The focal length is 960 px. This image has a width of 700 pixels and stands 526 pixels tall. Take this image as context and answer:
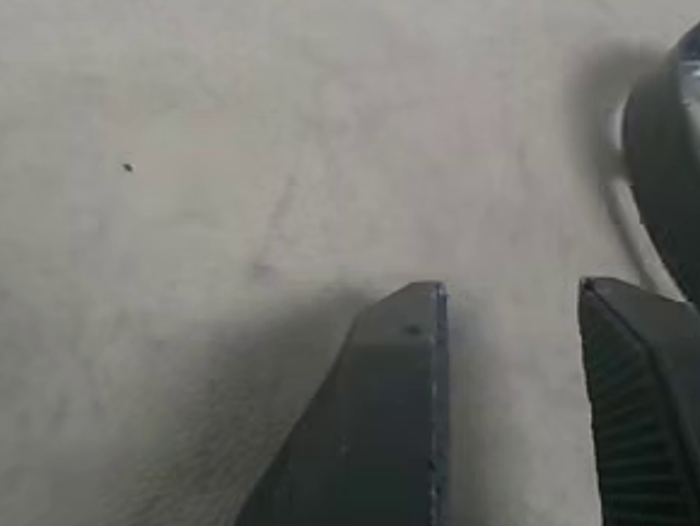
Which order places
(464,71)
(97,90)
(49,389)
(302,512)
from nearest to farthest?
1. (302,512)
2. (49,389)
3. (97,90)
4. (464,71)

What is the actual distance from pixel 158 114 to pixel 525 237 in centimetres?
5.2

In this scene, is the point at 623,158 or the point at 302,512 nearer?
the point at 302,512

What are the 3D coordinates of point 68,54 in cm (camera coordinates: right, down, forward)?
(-3.2, -2.4, 11.0)

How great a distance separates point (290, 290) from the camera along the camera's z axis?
10.7 centimetres

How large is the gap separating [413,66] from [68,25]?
50 mm

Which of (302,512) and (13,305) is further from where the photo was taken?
(13,305)

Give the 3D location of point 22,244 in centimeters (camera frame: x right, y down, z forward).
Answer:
(-3.2, -0.2, 9.5)

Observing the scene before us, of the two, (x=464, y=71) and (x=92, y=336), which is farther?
(x=464, y=71)

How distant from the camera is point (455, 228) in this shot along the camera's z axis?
4.90 inches

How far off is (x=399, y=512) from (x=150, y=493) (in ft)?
0.103

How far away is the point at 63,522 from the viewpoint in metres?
0.083

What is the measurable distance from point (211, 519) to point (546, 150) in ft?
0.268

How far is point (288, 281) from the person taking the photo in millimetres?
107

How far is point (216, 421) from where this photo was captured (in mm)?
94

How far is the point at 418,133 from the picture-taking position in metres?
0.131

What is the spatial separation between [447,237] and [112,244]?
0.044 metres

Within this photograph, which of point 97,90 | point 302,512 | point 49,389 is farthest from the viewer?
point 97,90

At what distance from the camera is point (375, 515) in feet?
0.211

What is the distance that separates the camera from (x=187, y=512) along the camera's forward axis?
8.8 cm

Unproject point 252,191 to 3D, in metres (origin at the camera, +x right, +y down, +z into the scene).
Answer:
(-0.011, -0.008, 0.112)

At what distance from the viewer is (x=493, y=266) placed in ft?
0.407

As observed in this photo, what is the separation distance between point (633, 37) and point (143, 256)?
11.8 centimetres
